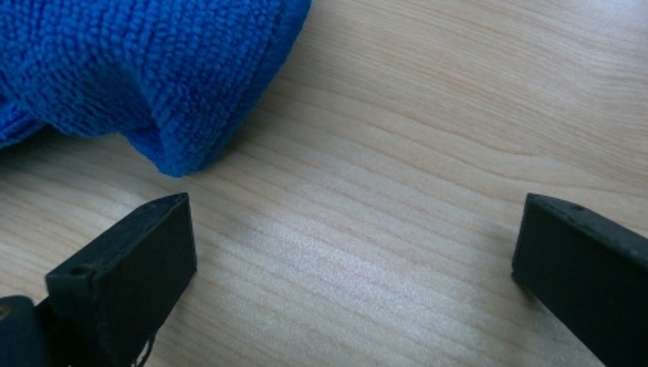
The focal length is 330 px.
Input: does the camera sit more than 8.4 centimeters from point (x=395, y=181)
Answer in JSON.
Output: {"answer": true}
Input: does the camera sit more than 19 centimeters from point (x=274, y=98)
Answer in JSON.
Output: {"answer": false}
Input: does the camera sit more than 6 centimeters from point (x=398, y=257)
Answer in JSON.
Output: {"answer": true}
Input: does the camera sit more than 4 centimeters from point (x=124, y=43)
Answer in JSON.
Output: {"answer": true}
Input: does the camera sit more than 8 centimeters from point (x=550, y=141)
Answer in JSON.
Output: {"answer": true}
